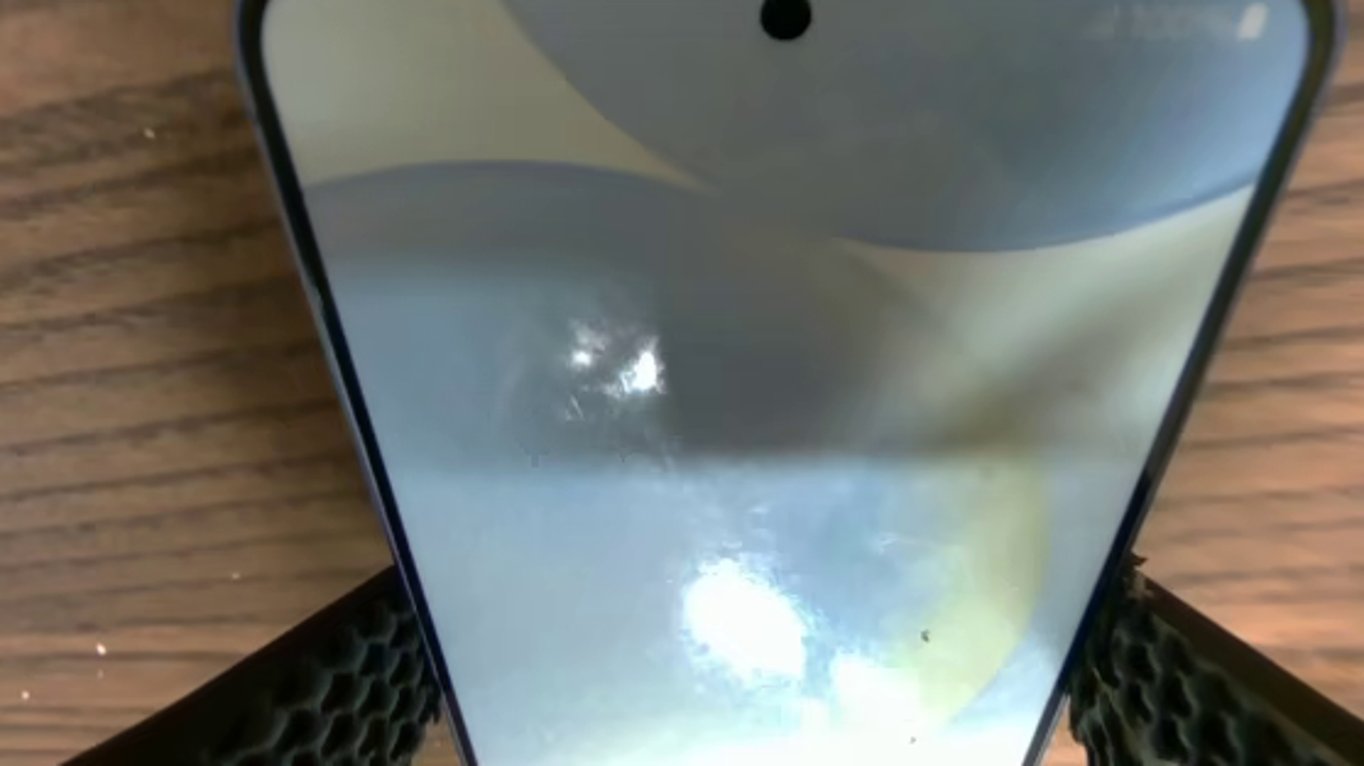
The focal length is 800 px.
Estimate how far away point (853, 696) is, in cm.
9.3
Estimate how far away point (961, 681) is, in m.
0.09
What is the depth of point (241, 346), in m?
0.09
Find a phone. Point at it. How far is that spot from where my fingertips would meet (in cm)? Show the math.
Where the fingertips would meet: pixel (716, 608), depth: about 9.5 cm
Phone: pixel (779, 201), depth: about 6.4 cm
Forward = object depth - fingertip depth = 6.4 - 9.5 = -3.1 cm
Right of the fingertips: about 0.5 cm
Down from the fingertips: about -4.4 cm
Total distance = sqrt(forward^2 + right^2 + down^2) = sqrt((-3.1)^2 + 0.5^2 + (-4.4)^2) = 5.4 cm
